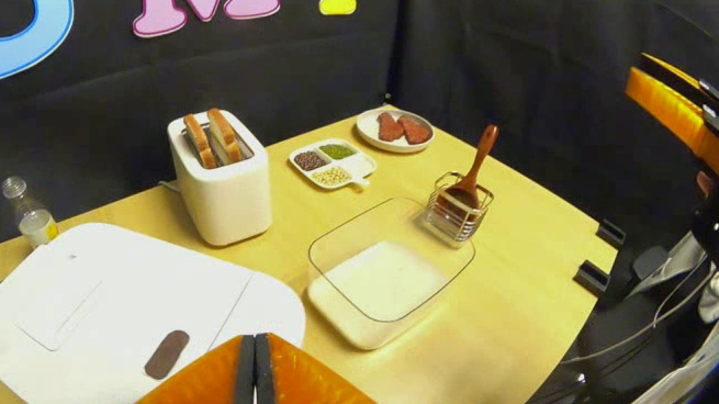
Prompt: Answer this for the image: the wooden spoon at (479, 160) closer to the camera than the surface at (197, 157)? Reply YES or NO.
Response: NO

Prompt: depth from camera for the small bottle at (30, 212)
Response: roughly 36.5 centimetres

Prompt: Report the point-to-point distance between the white toaster at (220, 177) and the wooden spoon at (479, 160).
Response: roughly 43.7 centimetres

